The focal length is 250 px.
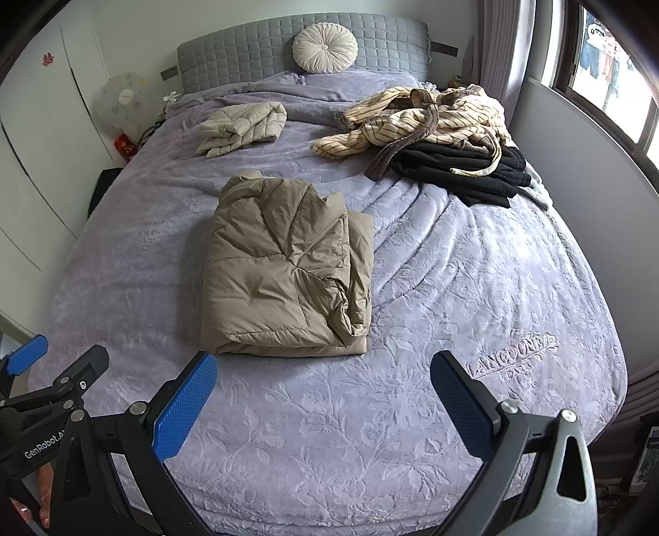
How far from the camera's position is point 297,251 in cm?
40.8

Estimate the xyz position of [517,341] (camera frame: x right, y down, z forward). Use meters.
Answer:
(0.395, 0.118, 0.398)

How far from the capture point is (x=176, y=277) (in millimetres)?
533

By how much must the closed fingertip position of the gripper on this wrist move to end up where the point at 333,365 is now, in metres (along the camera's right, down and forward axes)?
(0.016, 0.103, 0.287)

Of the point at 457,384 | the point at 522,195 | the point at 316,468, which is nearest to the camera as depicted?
the point at 457,384

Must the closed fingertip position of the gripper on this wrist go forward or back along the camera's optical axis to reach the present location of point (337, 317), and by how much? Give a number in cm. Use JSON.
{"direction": "forward", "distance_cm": 24.8}

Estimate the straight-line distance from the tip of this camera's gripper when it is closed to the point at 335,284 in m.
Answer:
0.258

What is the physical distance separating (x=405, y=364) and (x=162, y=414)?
40.2 cm

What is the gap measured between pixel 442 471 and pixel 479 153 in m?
0.809

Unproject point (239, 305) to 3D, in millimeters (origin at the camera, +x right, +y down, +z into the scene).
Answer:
(-128, 33, 372)

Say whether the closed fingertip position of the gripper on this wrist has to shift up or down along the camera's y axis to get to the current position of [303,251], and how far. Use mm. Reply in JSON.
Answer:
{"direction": "up", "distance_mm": 88}

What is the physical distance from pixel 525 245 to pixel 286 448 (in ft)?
2.381

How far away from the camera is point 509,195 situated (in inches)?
23.69

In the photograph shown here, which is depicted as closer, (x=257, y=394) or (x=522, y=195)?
(x=257, y=394)

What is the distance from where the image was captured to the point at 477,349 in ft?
1.321

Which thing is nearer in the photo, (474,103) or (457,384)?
(457,384)

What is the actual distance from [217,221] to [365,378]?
0.398 m

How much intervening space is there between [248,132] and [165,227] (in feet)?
1.617

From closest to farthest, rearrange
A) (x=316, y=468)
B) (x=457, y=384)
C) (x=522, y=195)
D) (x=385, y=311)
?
(x=457, y=384) → (x=316, y=468) → (x=385, y=311) → (x=522, y=195)

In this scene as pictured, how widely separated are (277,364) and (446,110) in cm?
84.4

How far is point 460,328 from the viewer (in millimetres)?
428

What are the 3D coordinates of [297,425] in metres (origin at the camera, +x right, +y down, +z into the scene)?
(-0.041, 0.225, 0.359)

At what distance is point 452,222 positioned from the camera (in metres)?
0.560

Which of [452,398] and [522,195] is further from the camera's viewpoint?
[522,195]

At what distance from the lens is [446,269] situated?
0.500 meters

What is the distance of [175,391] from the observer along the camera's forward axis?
0.259 feet

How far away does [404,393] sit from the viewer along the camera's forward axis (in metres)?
0.377
